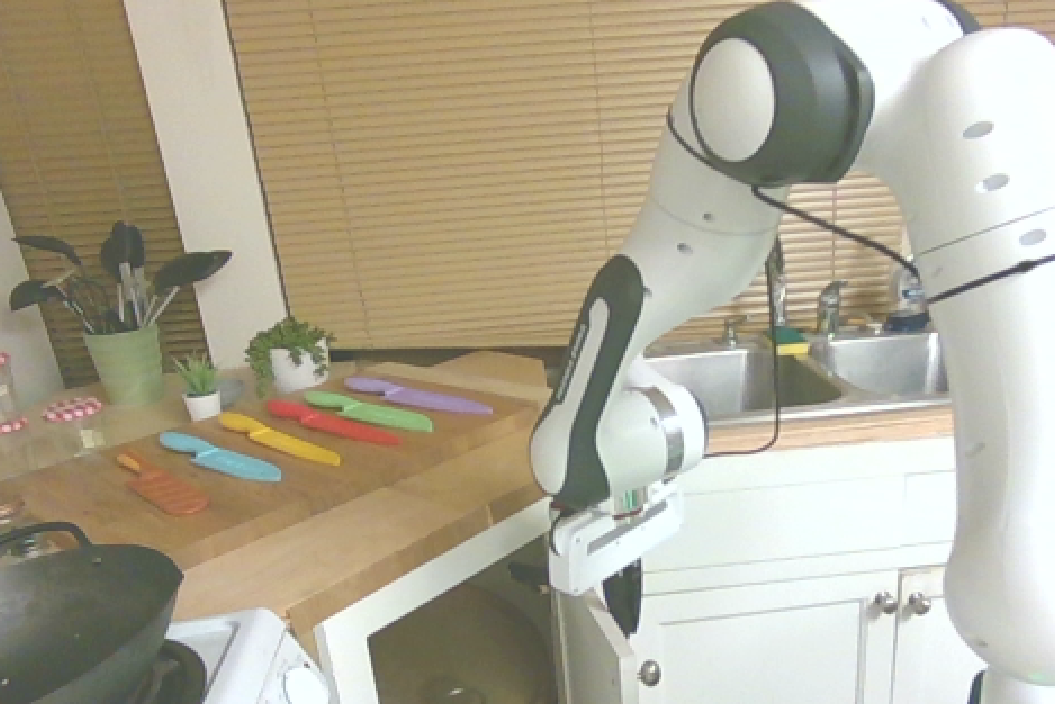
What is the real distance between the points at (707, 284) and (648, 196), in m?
0.08
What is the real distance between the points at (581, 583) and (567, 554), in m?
0.04
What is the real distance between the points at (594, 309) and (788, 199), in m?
0.18
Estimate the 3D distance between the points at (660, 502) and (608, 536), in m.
0.09
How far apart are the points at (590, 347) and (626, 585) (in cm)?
36.6
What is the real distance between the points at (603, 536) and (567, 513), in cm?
5.8
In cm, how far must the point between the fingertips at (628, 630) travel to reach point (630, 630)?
1.4
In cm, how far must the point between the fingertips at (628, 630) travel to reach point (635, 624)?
1.5
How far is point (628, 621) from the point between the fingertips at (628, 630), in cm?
2.4
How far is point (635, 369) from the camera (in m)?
0.90
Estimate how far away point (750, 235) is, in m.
0.69
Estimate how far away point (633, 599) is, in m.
1.05
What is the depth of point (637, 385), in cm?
88.2
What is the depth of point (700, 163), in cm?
65.8
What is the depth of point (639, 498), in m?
0.97
